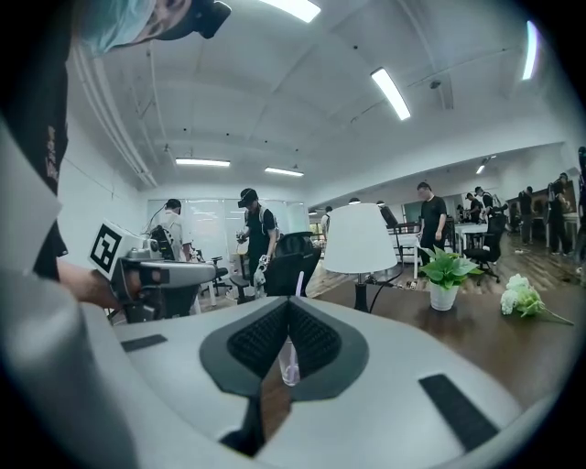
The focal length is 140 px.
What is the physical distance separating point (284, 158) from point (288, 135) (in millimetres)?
944

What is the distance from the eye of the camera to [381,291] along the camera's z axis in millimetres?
561

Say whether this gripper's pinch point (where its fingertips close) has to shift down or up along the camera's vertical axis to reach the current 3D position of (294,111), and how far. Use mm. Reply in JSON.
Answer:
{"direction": "up", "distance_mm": 2806}

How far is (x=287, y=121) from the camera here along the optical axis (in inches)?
112.57

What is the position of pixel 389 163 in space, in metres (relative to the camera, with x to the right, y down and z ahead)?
(2.440, -1.732, 2.854)

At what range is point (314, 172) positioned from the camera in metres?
5.02

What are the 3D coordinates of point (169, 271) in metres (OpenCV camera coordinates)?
(-0.155, 0.050, 0.137)

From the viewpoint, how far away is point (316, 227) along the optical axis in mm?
5829

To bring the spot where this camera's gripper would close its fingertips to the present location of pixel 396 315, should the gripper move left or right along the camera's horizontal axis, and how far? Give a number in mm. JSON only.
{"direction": "right", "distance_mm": 357}

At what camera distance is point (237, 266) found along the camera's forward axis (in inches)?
158.31

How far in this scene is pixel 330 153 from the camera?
4190mm

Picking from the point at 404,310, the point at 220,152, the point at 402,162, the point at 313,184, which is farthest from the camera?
the point at 313,184

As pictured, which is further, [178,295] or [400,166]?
[400,166]

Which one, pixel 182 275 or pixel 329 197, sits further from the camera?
pixel 329 197

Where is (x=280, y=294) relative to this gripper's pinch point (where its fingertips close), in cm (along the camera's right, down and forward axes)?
(-7.6, 38.0, 80.3)

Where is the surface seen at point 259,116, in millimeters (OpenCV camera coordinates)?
(-762, -2665, 2600)

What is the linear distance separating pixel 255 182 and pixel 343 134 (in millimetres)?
3186

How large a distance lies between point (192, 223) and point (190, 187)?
3.625 ft

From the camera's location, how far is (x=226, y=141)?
10.065 ft

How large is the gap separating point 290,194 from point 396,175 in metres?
3.64

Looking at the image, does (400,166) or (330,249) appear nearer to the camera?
(330,249)

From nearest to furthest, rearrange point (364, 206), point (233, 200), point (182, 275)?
point (182, 275), point (364, 206), point (233, 200)

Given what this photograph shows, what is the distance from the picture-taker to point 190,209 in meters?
3.45

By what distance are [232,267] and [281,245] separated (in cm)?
366.1

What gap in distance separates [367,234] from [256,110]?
3544mm

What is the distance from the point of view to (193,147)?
286.0 centimetres

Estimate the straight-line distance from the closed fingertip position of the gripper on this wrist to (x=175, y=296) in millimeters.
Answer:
182
